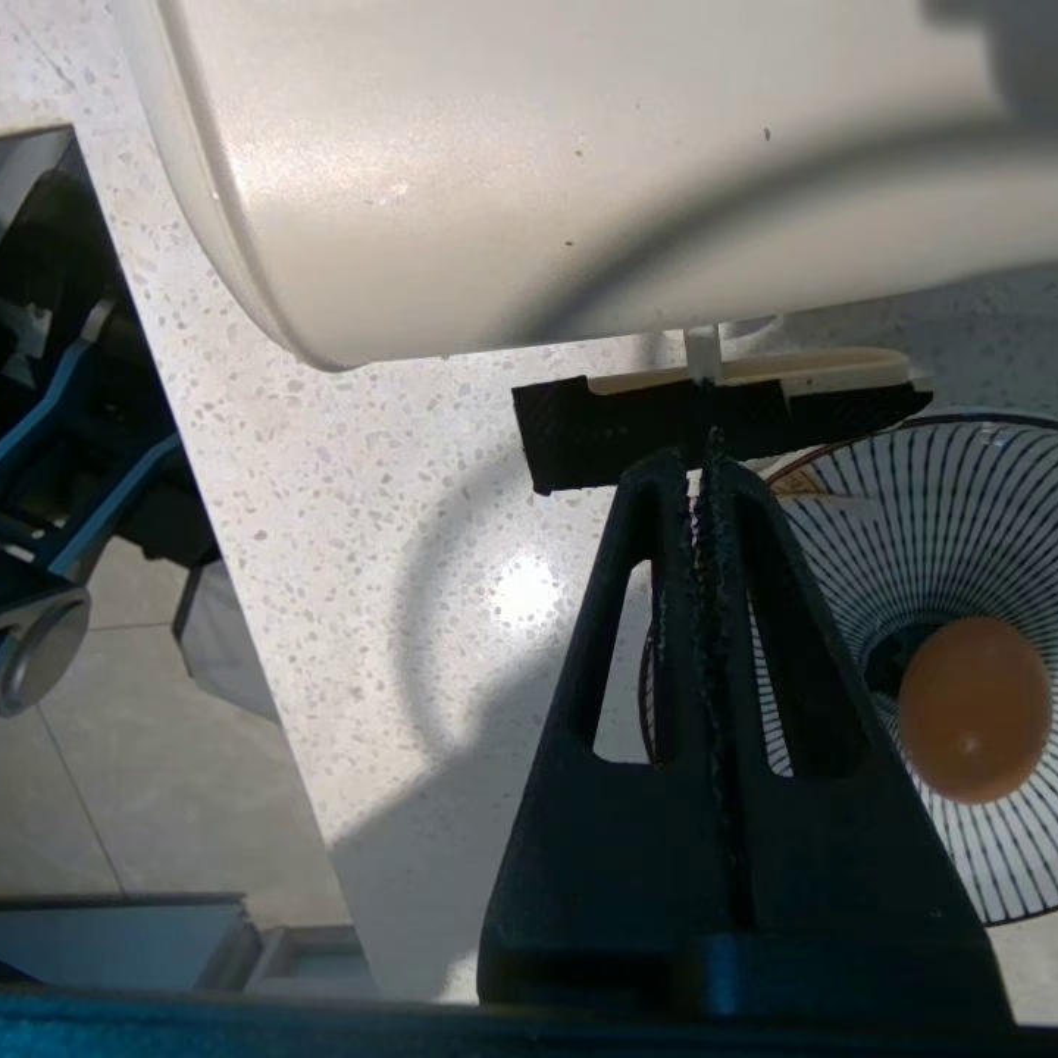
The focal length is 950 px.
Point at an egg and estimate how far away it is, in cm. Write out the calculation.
Position in the image: (977, 688)
Opposite edges: (974, 617), (974, 803)
Apparent size = 803 - 617 = 186 px
Real size ≈ 5.1 cm
Distance = focal length · real size / apparent size = 950 · 5.1 / 186 = 26.0 cm
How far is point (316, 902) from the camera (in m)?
1.583
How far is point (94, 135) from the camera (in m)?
0.273
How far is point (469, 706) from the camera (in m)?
0.340
